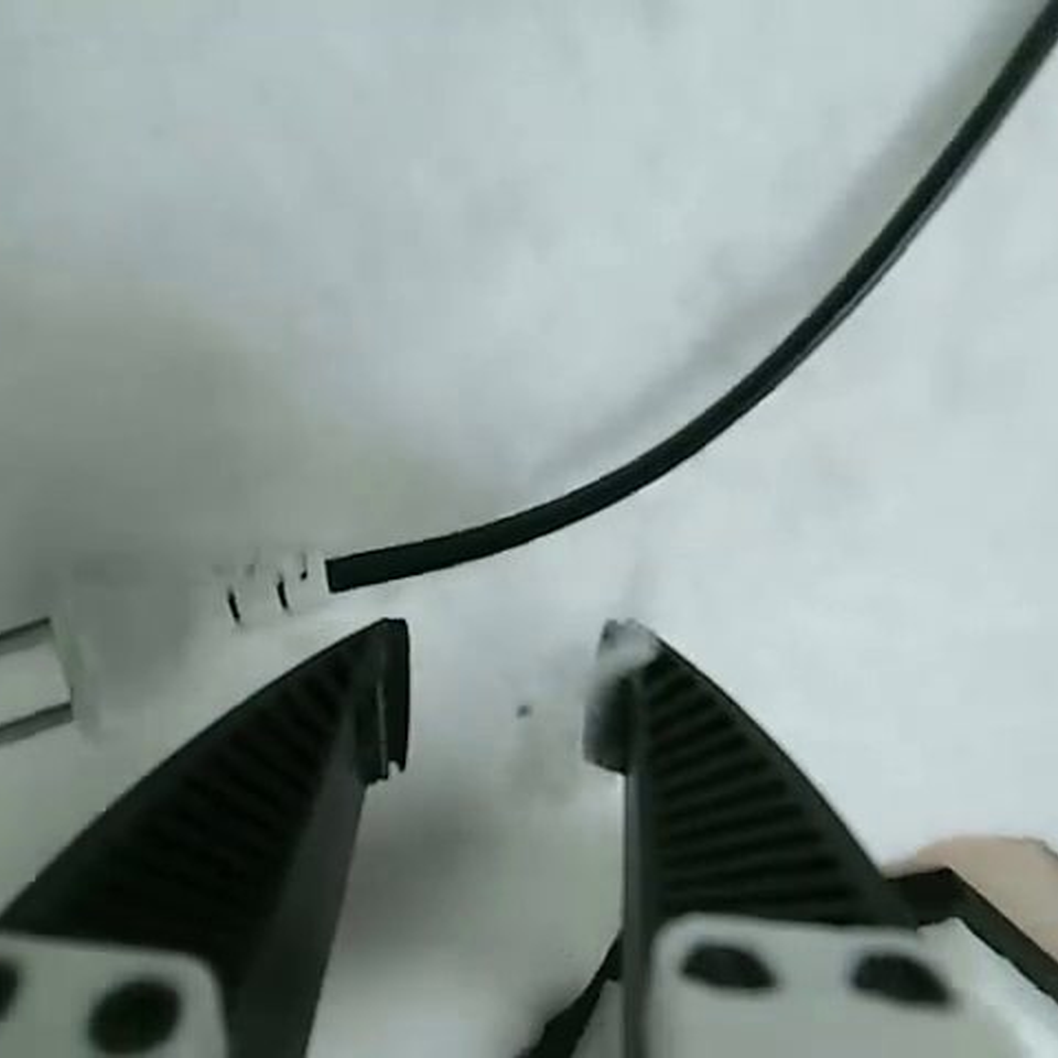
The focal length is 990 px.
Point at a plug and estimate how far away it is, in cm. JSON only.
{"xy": [122, 627], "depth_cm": 15.1}
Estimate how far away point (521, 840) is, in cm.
17.2
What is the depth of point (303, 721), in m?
0.113
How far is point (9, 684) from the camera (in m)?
0.156
